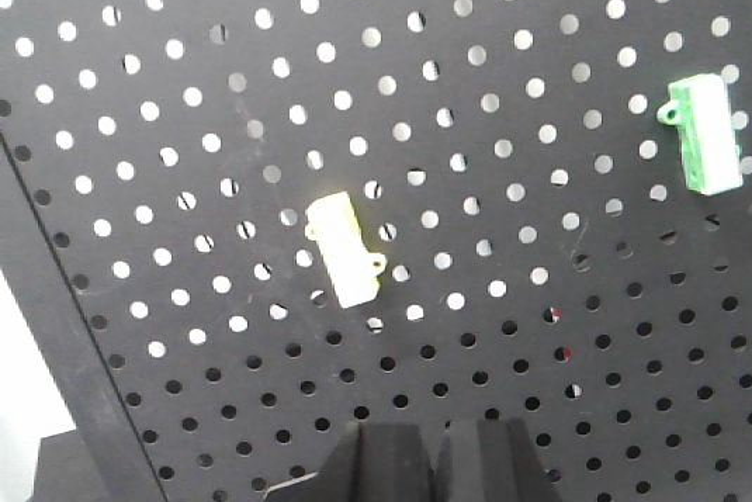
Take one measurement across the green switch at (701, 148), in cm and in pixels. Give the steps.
Real span ≈ 3.8 cm
Edges: (687, 77), (711, 195)
Span in pixels = √((711 − 687)² + (195 − 77)²) = 120 px
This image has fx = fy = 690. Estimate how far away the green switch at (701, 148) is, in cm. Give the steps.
Depth = focal length × real span ÷ span in pixels = 690 × 3.8 ÷ 120 = 21.9 cm
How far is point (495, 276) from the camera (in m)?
0.249
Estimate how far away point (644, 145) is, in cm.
24.2
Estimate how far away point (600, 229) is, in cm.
24.7
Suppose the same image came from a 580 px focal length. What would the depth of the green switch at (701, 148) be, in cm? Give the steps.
Depth = focal length × real span ÷ span in pixels = 580 × 3.8 ÷ 120 = 18.4 cm
